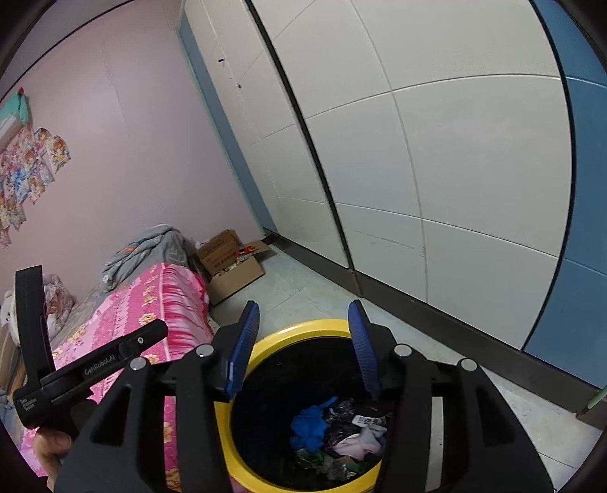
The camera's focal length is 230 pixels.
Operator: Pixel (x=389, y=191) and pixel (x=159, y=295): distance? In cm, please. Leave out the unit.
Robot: 71
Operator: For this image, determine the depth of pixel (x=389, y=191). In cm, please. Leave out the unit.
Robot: 58
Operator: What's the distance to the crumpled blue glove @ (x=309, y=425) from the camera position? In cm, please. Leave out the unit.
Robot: 37
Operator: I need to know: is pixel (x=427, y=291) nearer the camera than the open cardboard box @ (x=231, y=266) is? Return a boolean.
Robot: true
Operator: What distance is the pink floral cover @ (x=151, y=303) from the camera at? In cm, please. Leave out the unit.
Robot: 53
